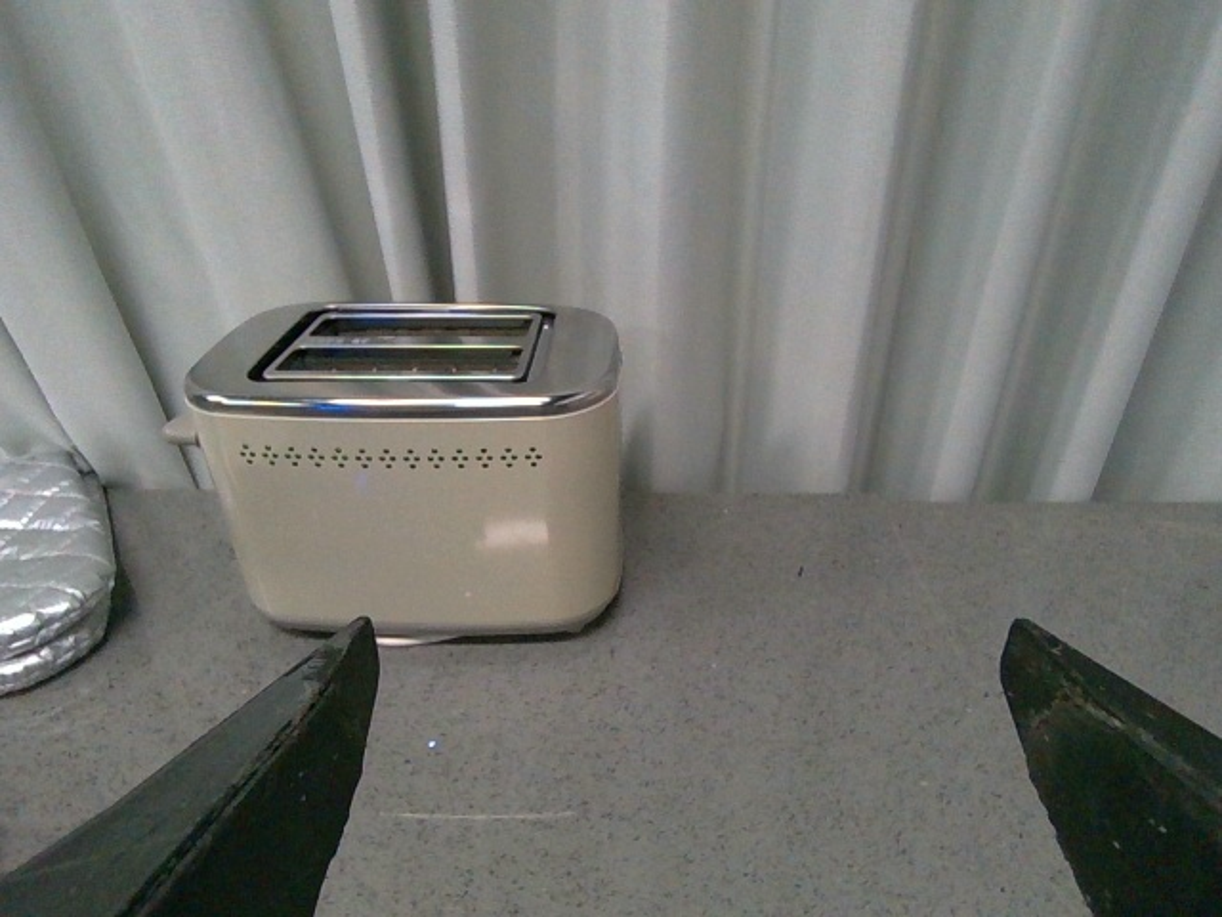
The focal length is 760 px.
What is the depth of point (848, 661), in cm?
48.6
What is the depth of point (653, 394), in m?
0.630
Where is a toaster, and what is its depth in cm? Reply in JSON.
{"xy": [421, 469], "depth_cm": 42.4}
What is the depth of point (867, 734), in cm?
43.7
